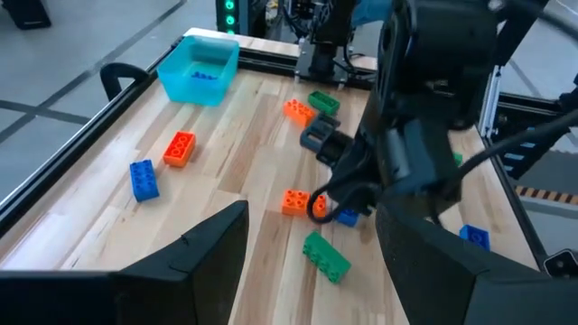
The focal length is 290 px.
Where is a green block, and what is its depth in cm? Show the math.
Location: (323, 255)
Endpoints: (306, 238), (343, 275)
Apparent size = √((343 - 306)² + (275 - 238)²) = 52 px
True size ≈ 6.3 cm
Distance = focal length × true size / apparent size = 290 × 6.3 / 52 = 35.1 cm
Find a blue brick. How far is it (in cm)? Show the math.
Location: (145, 190)
Endpoints: (132, 183), (155, 178)
Apparent size = √((155 - 132)² + (183 - 178)²) = 24 px
True size ≈ 3.2 cm
Distance = focal length × true size / apparent size = 290 × 3.2 / 24 = 38.7 cm
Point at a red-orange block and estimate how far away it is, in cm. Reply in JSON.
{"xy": [177, 153], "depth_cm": 46.9}
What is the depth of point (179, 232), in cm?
39.7
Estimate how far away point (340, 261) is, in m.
0.361
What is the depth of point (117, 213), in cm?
40.8
